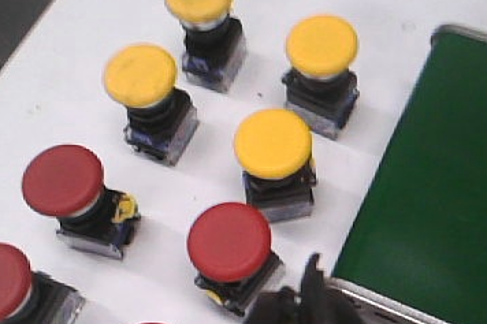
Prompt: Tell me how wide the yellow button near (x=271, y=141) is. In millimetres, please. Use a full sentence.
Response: To grasp the yellow button near (x=271, y=141), the gripper must open about 37 mm.

